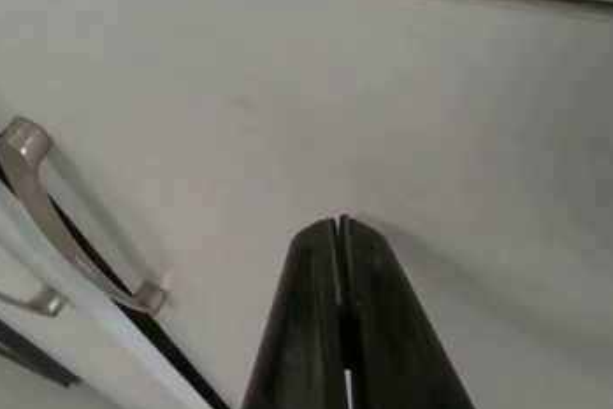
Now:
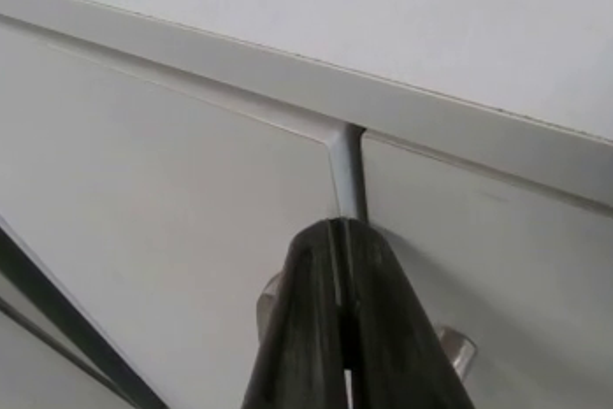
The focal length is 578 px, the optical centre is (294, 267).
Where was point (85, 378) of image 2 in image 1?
out of view
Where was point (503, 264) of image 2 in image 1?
[5, 46]
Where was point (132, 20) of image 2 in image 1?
out of view
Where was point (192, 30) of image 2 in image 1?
out of view
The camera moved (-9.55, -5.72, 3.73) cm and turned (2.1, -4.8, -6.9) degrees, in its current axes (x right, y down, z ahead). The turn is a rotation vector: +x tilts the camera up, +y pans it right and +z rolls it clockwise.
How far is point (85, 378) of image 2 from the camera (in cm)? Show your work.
Same point in image 1: out of view, so can't triangulate
Depth by eye ≈ 108.2 cm
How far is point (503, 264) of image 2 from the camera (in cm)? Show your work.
Same point in image 1: (5, 46)
Lens distortion: small
Corrected for the turn = (5, 46) rotated by (-2.1, 4.8, 6.9) degrees = (92, 49)
Parallax in x = 92 - 503 = -411 px
Pixels from centre = 92 - 294 = -202 px
Depth = (focal length * move right - pixels from centre * move ahead) / parallax = (578 * (-9.55) - (-202) * 3.73) / (-411) = (-5519.9 - (-753.46)) / (-411) = -4766.44 / (-411) = 11.6 cm
